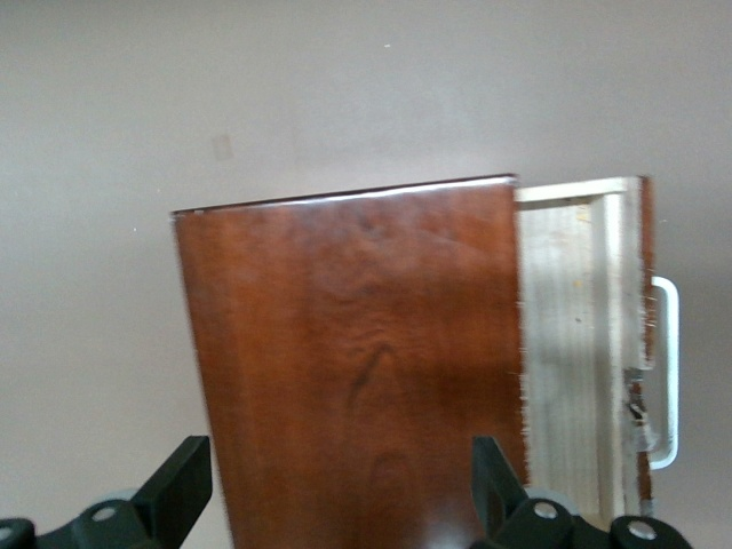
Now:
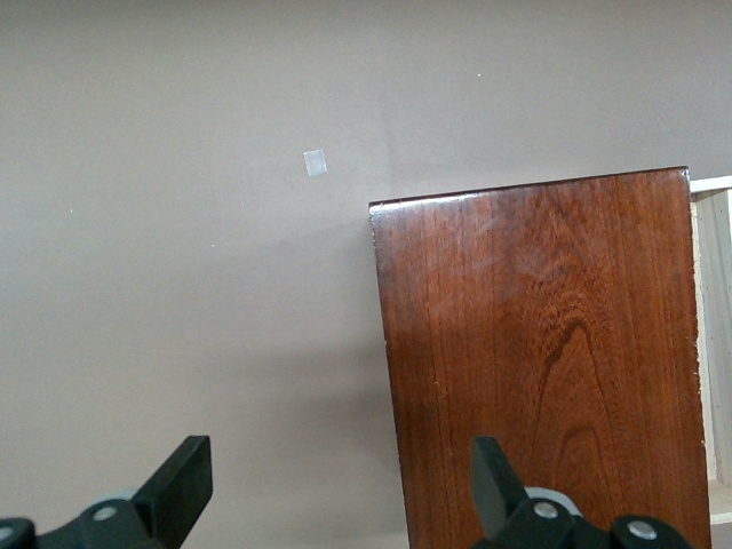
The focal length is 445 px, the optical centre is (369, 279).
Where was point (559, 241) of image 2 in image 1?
[364, 258]
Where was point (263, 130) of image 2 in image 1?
[173, 115]
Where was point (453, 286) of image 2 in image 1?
[254, 300]
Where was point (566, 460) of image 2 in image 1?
[377, 484]
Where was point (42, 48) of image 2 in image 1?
out of view
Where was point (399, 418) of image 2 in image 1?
[212, 423]
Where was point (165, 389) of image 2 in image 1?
[105, 357]
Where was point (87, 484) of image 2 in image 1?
[51, 432]
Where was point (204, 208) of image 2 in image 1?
[126, 193]
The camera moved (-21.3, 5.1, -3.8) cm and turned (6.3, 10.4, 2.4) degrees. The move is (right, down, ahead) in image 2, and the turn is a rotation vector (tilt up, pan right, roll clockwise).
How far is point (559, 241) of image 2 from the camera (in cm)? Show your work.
In image 1: (364, 258)
Lens distortion: small
Corrected for the turn = (364, 258) rotated by (-6.3, -10.4, -2.4) degrees = (282, 309)
Disparity in x = 282 - 559 = -277 px
Pixels from centre = 282 - 369 = -87 px
Depth = (focal length × move right - pixels from centre × move ahead) / disparity = (445 × (-21.3) - (-87) × (-3.8)) / (-277) = (-9478.5 - 330.6) / (-277) = -9809.1 / (-277) = 35.4 cm
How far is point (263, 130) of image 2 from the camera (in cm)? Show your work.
In image 1: (173, 115)
Lens distortion: small
Corrected for the turn = (173, 115) rotated by (-6.3, -10.4, -2.4) degrees = (70, 165)
Disparity in x = 70 - 263 = -193 px
Pixels from centre = 70 - 369 = -299 px
Depth = (focal length × move right - pixels from centre × move ahead) / disparity = (445 × (-21.3) - (-299) × (-3.8)) / (-193) = (-9478.5 - 1136.2) / (-193) = -10614.7 / (-193) = 55.0 cm
